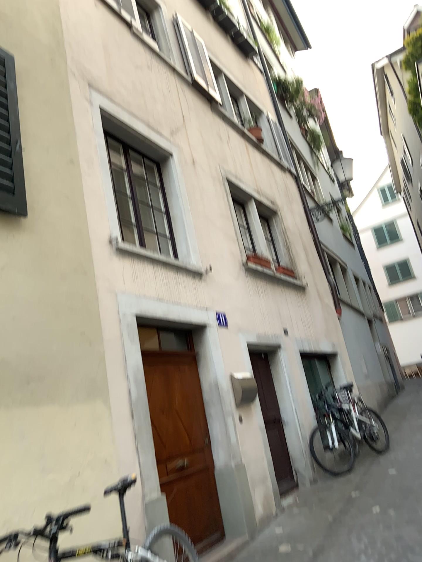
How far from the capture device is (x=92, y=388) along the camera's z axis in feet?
10.5

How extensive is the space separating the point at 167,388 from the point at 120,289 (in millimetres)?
1055

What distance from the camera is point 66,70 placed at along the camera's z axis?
3.98 metres

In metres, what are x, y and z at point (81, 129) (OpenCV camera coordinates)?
(-1.11, -1.28, 4.01)

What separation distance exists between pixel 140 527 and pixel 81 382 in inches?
41.4

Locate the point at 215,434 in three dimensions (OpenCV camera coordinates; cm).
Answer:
(3, 149, 450)

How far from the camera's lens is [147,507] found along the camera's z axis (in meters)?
3.22

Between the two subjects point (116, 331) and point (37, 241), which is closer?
point (37, 241)

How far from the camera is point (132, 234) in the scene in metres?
4.43

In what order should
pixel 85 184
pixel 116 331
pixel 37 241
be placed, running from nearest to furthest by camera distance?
1. pixel 37 241
2. pixel 116 331
3. pixel 85 184

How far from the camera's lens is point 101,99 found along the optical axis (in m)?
4.53

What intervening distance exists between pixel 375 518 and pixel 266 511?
1.07 metres

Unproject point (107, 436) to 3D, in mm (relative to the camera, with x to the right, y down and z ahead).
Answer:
(-702, 1063, 3172)

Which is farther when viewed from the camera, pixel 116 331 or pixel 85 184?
pixel 85 184

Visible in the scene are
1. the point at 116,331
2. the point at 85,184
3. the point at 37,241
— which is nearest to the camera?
the point at 37,241

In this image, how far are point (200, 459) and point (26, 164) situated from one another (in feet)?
9.58

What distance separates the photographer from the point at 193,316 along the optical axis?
4582 millimetres

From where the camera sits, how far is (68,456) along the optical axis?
282 cm

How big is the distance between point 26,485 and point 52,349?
805 millimetres

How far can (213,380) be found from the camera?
4.63 meters

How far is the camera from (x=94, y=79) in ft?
14.8

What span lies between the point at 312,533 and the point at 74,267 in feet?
10.00
